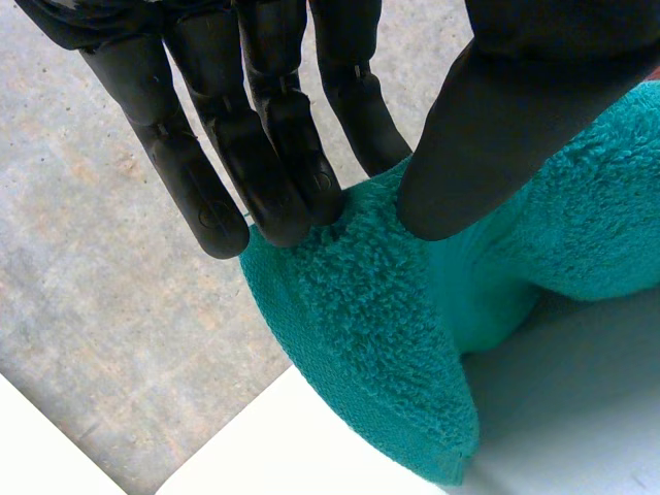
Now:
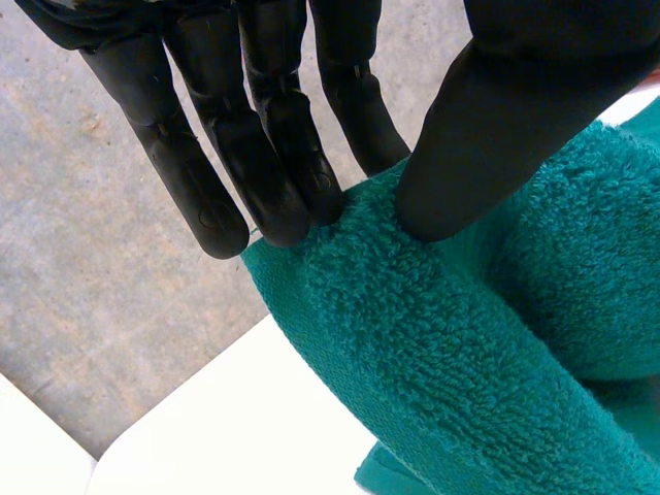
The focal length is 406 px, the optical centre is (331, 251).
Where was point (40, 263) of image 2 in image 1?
[83, 305]
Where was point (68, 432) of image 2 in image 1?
[114, 479]
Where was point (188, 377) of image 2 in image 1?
[232, 417]
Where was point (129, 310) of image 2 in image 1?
[170, 349]
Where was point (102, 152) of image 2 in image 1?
[139, 190]
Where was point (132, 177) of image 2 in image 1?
[168, 214]
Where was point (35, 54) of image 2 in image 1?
[75, 103]
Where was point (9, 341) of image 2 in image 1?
[55, 385]
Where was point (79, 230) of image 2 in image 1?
[119, 269]
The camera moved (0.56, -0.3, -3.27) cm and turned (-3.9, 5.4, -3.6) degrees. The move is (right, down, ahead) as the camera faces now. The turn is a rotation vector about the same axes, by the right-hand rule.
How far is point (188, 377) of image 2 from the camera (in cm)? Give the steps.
Same point in image 1: (232, 417)
Lens distortion: small
With the camera's turn undone = (232, 417) rotated by (3.9, -5.4, 3.6) degrees = (184, 382)
Shift in y = 382 − 377 = 5 px, too small to triangulate
Depth ≈ 68.4 cm
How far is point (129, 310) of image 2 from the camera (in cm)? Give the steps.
Same point in image 1: (170, 349)
Lens distortion: small
With the camera's turn undone = (170, 349) rotated by (3.9, -5.4, 3.6) degrees = (121, 312)
Shift in x = 121 − 129 = -8 px, too small to triangulate
Depth ≈ 64.3 cm
